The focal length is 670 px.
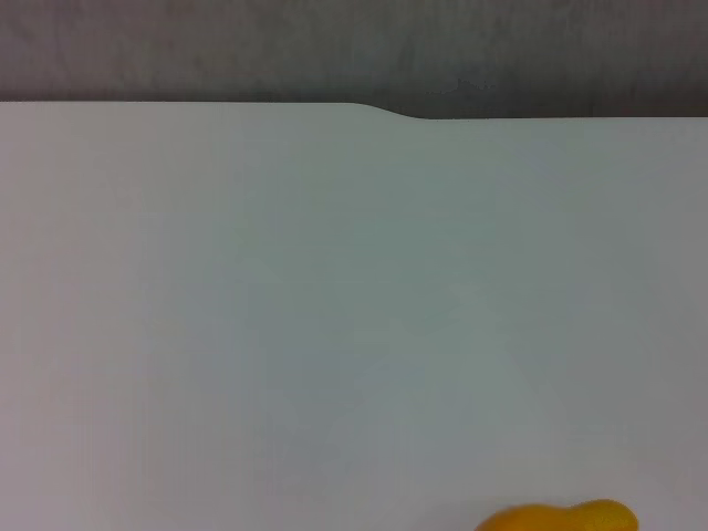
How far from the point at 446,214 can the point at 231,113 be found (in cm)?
14.7

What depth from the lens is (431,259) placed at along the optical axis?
350 millimetres

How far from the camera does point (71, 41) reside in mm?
417

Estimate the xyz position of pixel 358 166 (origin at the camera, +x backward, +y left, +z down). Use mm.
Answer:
(-391, -7, -59)

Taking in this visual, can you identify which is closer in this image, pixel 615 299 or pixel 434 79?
pixel 615 299

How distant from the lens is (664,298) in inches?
13.53

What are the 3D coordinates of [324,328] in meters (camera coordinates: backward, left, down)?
(-0.319, 0.010, 0.028)

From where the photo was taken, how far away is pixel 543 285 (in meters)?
0.343

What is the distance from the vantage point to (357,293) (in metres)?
0.333

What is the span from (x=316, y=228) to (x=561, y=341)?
0.136 meters

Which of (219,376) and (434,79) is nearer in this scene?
(219,376)

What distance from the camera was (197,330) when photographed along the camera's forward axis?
1.031 feet

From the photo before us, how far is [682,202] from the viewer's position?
389mm

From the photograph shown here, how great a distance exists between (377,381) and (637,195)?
7.87 inches

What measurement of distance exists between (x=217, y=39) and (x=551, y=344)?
272 millimetres

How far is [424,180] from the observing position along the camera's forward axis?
0.386 m

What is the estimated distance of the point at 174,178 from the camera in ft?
1.233

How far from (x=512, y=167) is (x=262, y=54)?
173 mm

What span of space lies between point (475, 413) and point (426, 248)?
95 millimetres

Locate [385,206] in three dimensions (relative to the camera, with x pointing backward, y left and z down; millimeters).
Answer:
(-371, -21, -34)

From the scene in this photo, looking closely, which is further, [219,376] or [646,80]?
[646,80]
